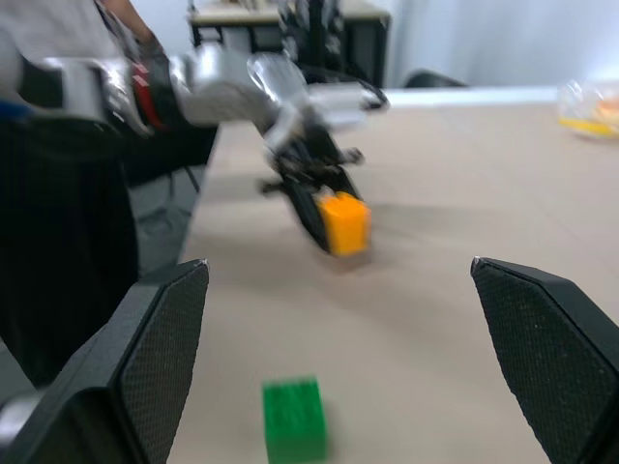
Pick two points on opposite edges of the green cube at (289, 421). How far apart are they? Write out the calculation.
Real span ~ 2.9 cm
Edge pixels: (265, 424), (324, 418)
Span in pixels = sqrt((324 - 265)**2 + (424 - 418)**2) = 59 px
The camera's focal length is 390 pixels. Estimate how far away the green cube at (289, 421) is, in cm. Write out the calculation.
Depth = focal length * real span / span in pixels = 390 * 2.9 / 59 = 19.2 cm
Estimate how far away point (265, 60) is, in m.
0.352
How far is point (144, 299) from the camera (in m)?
0.071
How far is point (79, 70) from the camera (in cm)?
33.0
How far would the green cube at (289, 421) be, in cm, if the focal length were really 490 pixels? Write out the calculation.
Depth = focal length * real span / span in pixels = 490 * 2.9 / 59 = 24.1 cm
